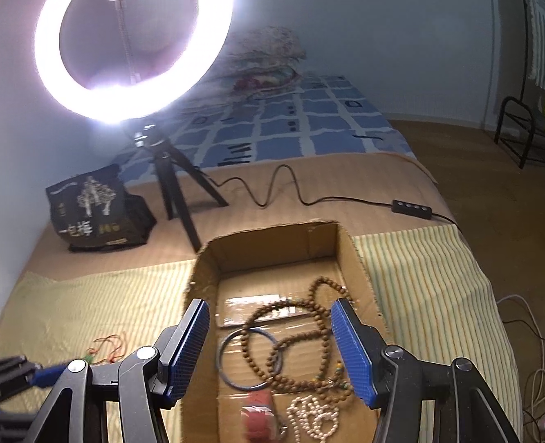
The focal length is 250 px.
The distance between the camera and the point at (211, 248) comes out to 30 centimetres.
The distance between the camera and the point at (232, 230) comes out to 40 centimetres.
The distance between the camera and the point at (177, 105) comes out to 101 centimetres.
